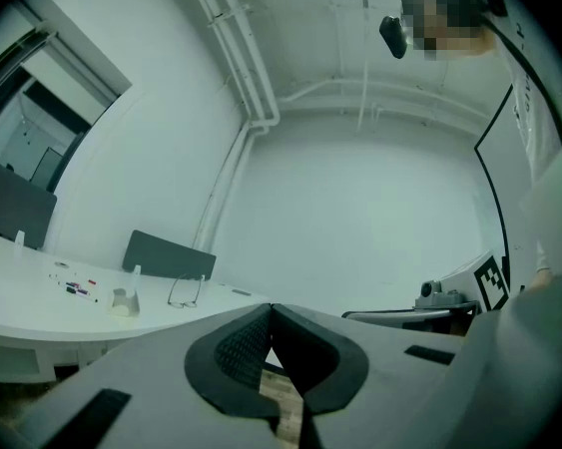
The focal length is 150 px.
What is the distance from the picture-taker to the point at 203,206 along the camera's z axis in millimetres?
1334

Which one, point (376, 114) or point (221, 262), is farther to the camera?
point (376, 114)

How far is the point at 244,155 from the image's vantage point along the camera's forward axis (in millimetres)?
1872

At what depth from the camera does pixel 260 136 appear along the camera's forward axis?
2118mm

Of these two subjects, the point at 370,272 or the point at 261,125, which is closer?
the point at 370,272

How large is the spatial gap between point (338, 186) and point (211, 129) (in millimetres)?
1448

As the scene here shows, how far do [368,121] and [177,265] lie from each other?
9.673ft

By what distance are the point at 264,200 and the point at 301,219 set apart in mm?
487

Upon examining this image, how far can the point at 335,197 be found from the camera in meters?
1.536

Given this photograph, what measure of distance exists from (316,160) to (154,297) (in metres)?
1.949

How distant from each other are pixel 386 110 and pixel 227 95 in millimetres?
2156

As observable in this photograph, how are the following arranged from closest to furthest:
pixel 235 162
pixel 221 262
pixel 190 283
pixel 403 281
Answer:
1. pixel 190 283
2. pixel 403 281
3. pixel 221 262
4. pixel 235 162

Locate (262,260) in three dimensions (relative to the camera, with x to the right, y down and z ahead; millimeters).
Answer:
(-185, 360, 1448)

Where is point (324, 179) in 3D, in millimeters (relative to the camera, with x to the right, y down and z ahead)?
(493, -509, 1640)

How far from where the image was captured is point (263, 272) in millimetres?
1402

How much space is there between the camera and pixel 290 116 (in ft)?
7.230

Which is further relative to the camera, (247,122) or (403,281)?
(247,122)

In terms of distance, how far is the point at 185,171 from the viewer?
1081 millimetres

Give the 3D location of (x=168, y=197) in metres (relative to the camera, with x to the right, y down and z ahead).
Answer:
(-0.845, -0.217, 0.959)

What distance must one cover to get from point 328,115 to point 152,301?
288.5 centimetres

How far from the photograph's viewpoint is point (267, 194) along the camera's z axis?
1711 millimetres

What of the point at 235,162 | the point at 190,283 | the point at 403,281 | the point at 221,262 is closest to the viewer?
the point at 190,283

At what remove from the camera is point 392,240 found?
1267mm
